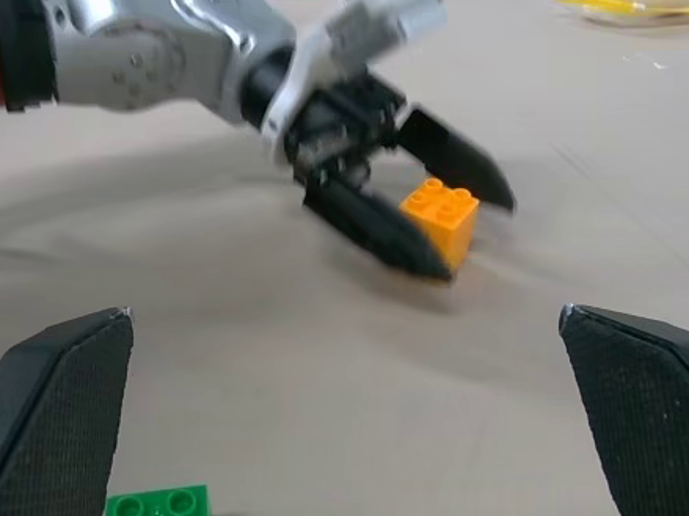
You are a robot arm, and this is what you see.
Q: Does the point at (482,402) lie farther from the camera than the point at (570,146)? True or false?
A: False.
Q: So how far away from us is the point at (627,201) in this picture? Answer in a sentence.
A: That's 377mm.
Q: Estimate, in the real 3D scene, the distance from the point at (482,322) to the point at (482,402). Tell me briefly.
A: Roughly 46mm.
